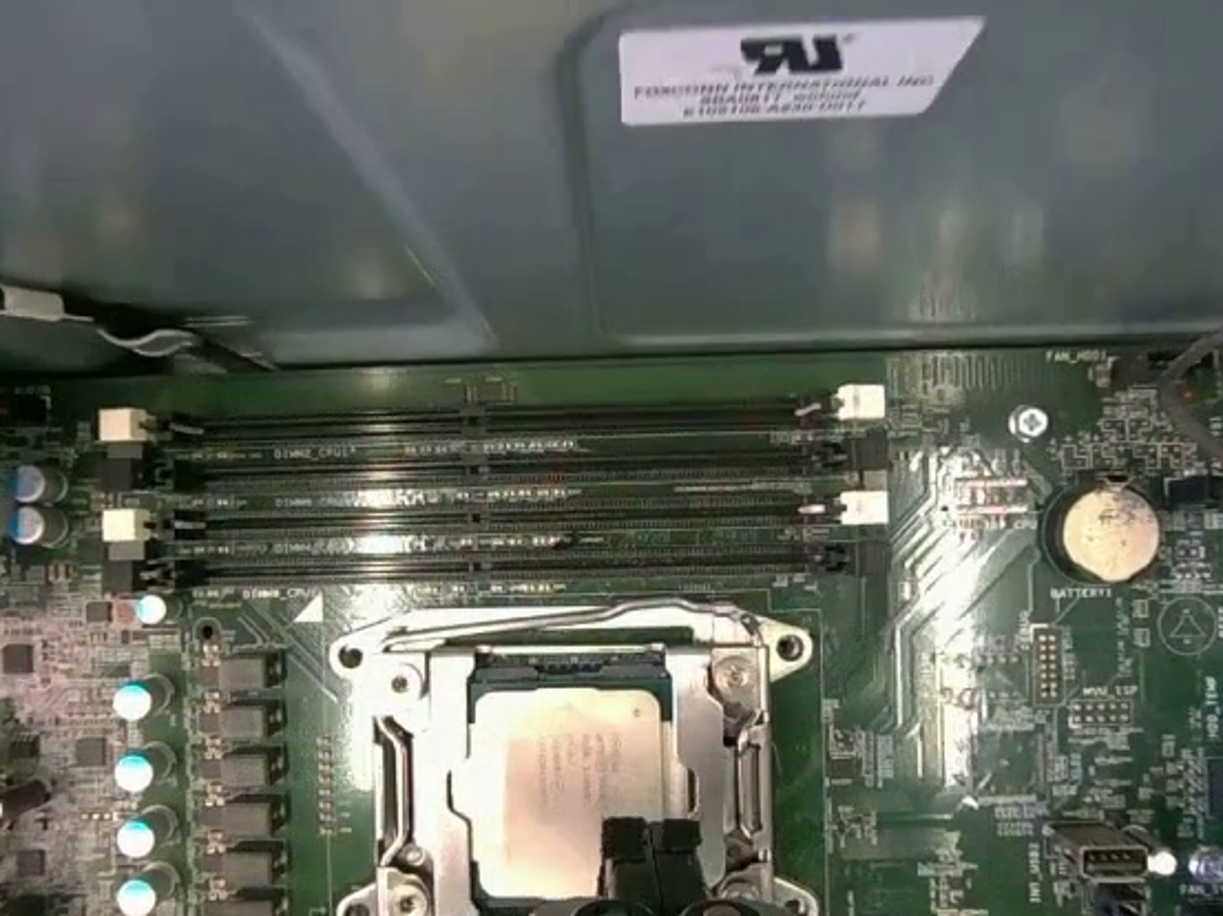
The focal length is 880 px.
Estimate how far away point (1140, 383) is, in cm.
18.5
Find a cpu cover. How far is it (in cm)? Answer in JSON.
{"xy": [744, 722], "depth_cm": 18.1}
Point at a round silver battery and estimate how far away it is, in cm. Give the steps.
Location: (1106, 518)
Edge pixels: (1065, 556), (1156, 511)
Apparent size = sqrt((1156 - 1065)^2 + (556 - 511)^2) = 102 px
Physical size: about 2.1 cm
Depth = focal length * physical size / apparent size = 880 * 2.1 / 102 = 18.1 cm
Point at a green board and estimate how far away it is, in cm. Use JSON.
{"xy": [954, 647], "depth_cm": 18.6}
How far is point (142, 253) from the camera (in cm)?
13.0
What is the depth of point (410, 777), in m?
0.184
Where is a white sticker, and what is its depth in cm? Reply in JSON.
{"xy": [799, 71], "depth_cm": 7.9}
